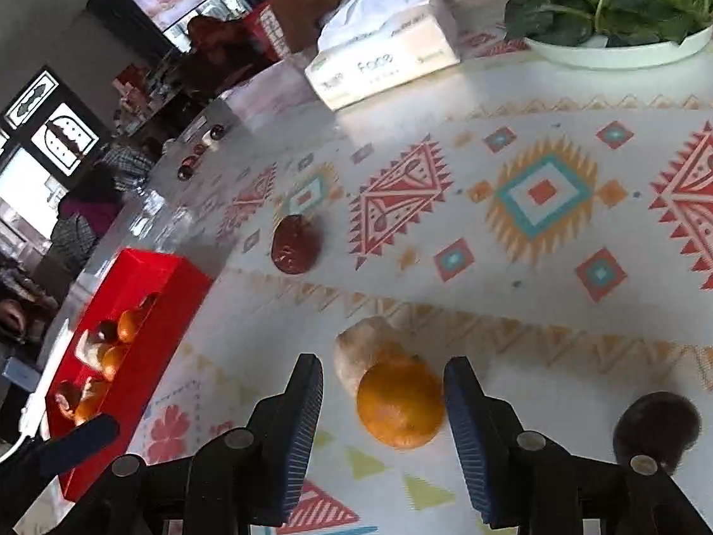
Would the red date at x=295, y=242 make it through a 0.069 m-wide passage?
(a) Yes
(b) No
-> a
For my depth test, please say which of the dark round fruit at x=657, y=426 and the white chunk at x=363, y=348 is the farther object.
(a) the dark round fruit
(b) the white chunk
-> b
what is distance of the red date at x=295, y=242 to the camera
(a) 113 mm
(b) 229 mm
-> b
